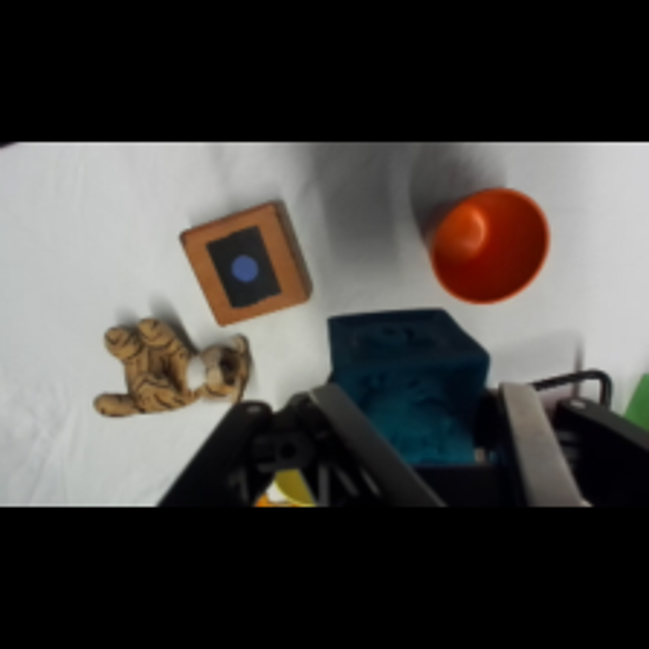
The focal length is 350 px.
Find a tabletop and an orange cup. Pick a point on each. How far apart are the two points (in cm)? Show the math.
Tabletop: pixel (88, 233), depth ≈ 32.6 cm
Orange cup: pixel (488, 244), depth ≈ 29.8 cm
Difference in the image plane ≈ 35.9 cm
Depth difference = 32.6 − 29.8 = 2.8 cm
Distance = √(difference in the image plane² + depth difference²) = √(35.9² + 2.8²) = 36.0 cm
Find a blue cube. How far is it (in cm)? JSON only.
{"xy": [407, 375], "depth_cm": 12.1}
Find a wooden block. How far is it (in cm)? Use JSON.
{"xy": [244, 262], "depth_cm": 29.0}
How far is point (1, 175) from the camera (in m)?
0.31
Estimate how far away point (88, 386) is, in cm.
38.6
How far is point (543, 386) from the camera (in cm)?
30.1
